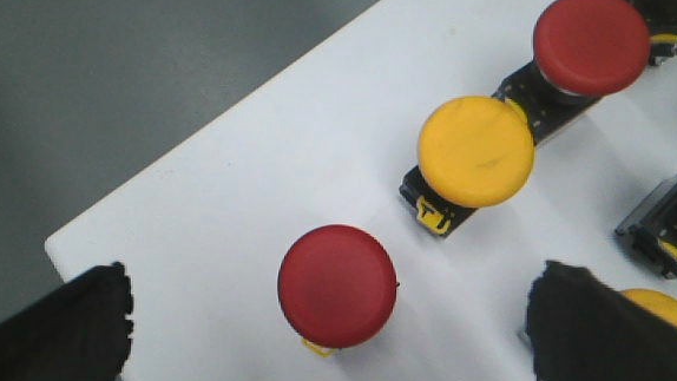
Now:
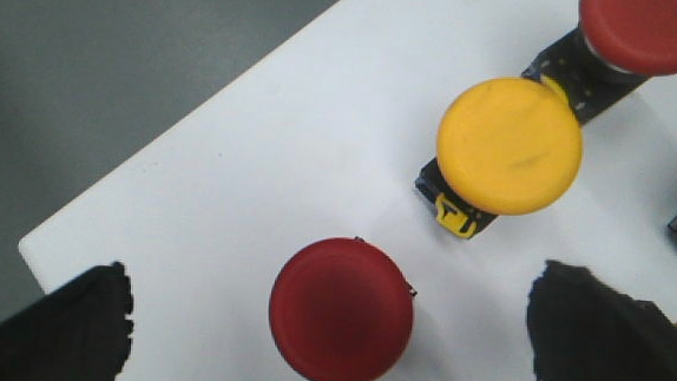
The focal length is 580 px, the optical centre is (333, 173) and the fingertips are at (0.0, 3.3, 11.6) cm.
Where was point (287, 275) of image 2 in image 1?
[293, 256]
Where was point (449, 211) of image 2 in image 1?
[428, 211]
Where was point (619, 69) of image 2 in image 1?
[566, 91]
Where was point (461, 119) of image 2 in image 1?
[437, 128]
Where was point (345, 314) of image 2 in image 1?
[342, 286]
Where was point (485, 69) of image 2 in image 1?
[459, 94]
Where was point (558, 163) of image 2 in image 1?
[514, 163]
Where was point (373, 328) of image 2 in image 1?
[364, 297]
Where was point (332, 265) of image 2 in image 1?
[331, 247]
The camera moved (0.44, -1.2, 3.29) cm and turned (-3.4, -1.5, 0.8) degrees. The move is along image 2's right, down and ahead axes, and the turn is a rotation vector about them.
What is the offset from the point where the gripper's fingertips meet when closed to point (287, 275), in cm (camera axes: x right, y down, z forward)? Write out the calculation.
In image 1: (293, 256)
Lens distortion: small
With the camera's turn undone = (293, 256) rotated by (3.4, 1.5, -0.8) degrees = (309, 221)
Parallax in y = 221 - 275 = -54 px
Pixels from centre = 221 - 173 = 48 px
Depth = (focal length * move down - pixels from centre * move ahead) / parallax = (580 * (-1.2) - 48 * 3.29) / (-54) = (-696 - 157.92) / (-54) = -853.92 / (-54) = 15.8 cm
Right of the camera = (x - centre x) * depth / focal length = (287 - 333) * 15.8 / 580 = -1.3 cm
Down from the camera = (y - centre y) * depth / focal length = (275 - 173) * 15.8 / 580 = 2.8 cm
From the fingertips = (right, down, depth) - fingertips = (-1.3, 2.8, 15.8) - (0.0, 3.3, 11.6) = (-1.3, -0.5, 4.2) cm
If I closed now, would that point be between the fingertips? no
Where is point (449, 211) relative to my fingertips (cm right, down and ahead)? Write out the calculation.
In image 1: (428, 211)
Lens distortion: small
With the camera's turn undone = (428, 211) rotated by (3.4, 1.5, -0.8) degrees = (444, 175)
Parallax in y = 175 - 211 = -36 px
Pixels from centre = 175 - 173 = 2 px
Depth = (focal length * move down - pixels from centre * move ahead) / parallax = (580 * (-1.2) - 2 * 3.29) / (-36) = (-696 - 6.58) / (-36) = -702.58 / (-36) = 19.5 cm
Right of the camera = (x - centre x) * depth / focal length = (449 - 333) * 19.5 / 580 = 3.9 cm
Down from the camera = (y - centre y) * depth / focal length = (211 - 173) * 19.5 / 580 = 1.3 cm
From the fingertips = (right, down, depth) - fingertips = (3.9, 1.3, 19.5) - (0.0, 3.3, 11.6) = (3.9, -2.0, 7.9) cm
If I closed now, would that point be between the fingertips? no
